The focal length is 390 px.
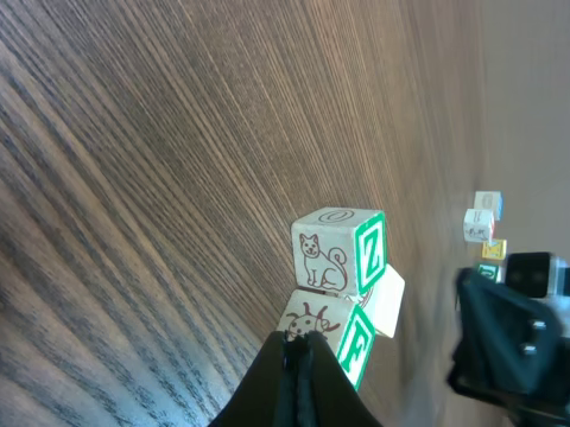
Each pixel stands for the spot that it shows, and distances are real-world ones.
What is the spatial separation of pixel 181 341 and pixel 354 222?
0.257 feet

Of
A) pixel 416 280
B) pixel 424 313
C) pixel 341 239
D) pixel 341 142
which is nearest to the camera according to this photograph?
pixel 341 239

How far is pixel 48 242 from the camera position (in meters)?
0.090

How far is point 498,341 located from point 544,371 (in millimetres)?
39

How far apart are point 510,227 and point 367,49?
1.859ft

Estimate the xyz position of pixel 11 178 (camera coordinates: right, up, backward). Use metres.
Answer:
(-0.058, 0.007, -0.083)

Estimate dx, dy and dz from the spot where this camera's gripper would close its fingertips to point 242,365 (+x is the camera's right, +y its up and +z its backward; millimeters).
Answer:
(-19, -24, -52)

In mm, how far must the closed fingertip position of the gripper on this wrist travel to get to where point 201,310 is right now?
45

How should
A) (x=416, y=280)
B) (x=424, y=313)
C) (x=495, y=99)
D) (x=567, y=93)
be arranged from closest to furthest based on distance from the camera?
1. (x=416, y=280)
2. (x=424, y=313)
3. (x=567, y=93)
4. (x=495, y=99)

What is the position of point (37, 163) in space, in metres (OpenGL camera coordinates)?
(-0.055, 0.011, -0.087)

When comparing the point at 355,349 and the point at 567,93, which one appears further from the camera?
the point at 567,93

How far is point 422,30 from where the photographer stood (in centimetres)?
28.8

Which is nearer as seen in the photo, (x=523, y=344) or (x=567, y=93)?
(x=523, y=344)

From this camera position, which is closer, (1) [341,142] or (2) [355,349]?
(2) [355,349]

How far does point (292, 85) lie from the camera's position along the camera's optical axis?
0.160 metres

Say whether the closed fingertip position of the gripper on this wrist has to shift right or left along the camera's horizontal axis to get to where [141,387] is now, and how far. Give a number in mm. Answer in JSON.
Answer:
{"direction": "left", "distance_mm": 44}

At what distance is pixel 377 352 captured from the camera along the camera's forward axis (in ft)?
0.841

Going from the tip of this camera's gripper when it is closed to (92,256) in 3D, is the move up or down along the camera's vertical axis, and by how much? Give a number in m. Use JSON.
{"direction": "up", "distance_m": 0.023}

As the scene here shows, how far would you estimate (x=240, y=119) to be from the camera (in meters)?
0.137

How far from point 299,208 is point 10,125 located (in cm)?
11.0

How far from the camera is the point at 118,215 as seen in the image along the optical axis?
0.339 feet

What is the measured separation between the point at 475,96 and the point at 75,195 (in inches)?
19.16

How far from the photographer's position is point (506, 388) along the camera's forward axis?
24.3 cm

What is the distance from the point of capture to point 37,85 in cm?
8.6

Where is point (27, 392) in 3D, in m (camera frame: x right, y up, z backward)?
(-0.058, -0.040, -0.089)

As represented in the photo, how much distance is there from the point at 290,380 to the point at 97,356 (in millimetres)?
55

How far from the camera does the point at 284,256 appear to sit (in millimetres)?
163
